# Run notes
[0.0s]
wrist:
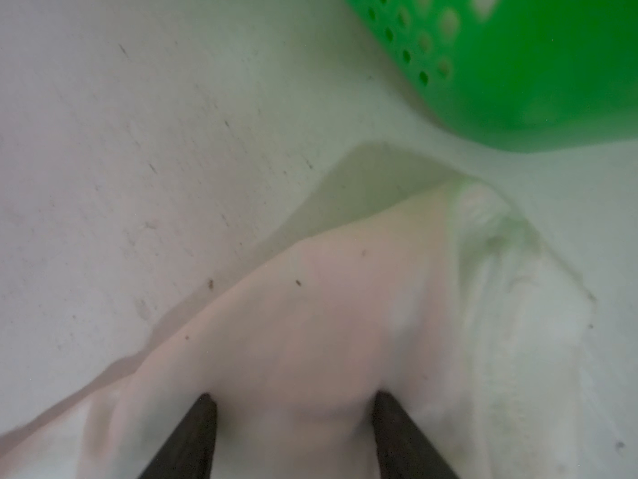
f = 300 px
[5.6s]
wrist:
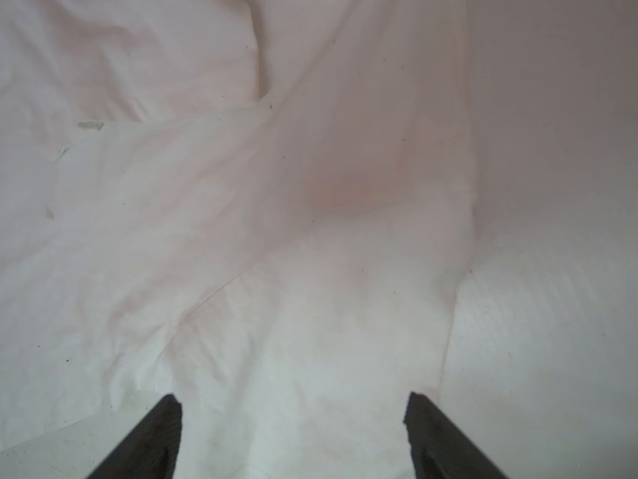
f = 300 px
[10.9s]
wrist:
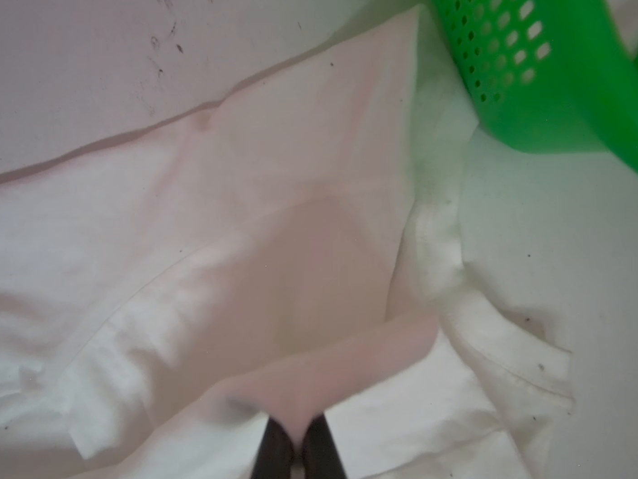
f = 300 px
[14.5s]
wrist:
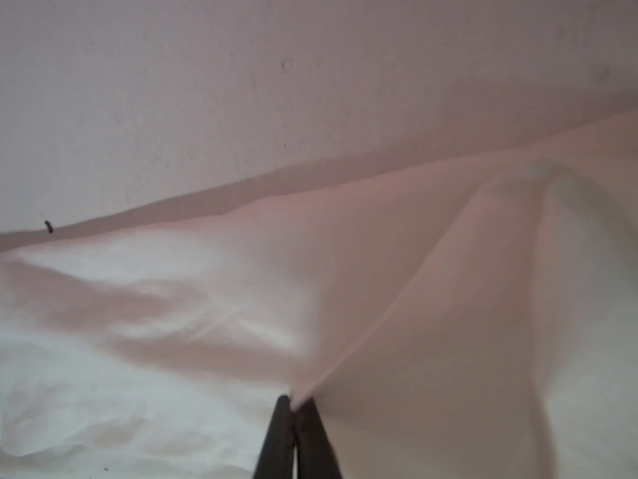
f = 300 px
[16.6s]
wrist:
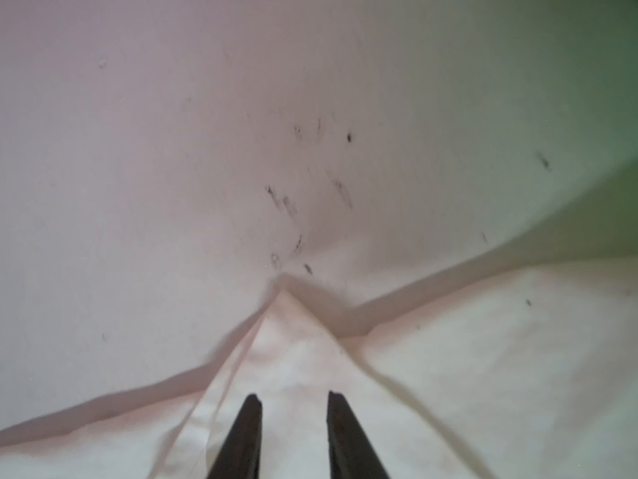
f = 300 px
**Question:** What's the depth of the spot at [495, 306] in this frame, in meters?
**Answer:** 0.123 meters

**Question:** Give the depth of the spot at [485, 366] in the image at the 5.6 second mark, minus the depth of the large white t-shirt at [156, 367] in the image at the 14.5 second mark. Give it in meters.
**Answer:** 0.041 meters

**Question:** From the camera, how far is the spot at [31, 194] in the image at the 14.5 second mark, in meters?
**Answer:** 0.135 meters

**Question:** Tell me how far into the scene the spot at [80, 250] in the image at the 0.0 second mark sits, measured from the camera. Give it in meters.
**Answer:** 0.103 meters

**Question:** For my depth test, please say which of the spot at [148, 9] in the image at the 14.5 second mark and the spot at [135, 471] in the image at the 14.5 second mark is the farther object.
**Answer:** the spot at [135, 471] in the image at the 14.5 second mark

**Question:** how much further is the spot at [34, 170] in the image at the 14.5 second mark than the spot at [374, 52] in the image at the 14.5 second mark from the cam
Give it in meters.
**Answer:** 0.033 meters

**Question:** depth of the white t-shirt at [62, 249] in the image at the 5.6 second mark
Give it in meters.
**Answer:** 0.202 meters

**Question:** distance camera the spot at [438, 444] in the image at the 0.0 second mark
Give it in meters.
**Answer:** 0.094 meters

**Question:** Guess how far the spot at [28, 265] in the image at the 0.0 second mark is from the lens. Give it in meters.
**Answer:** 0.103 meters

